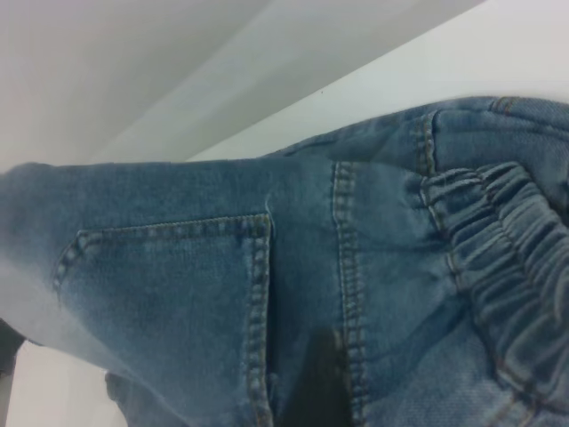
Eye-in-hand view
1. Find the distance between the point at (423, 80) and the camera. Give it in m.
0.343 metres.
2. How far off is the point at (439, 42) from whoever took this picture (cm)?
34.2 centimetres.
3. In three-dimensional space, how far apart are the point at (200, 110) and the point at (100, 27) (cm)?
13.6 centimetres.
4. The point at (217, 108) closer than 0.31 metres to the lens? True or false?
False.
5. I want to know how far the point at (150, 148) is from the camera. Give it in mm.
641 millimetres.
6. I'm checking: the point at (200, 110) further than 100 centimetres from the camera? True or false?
False.
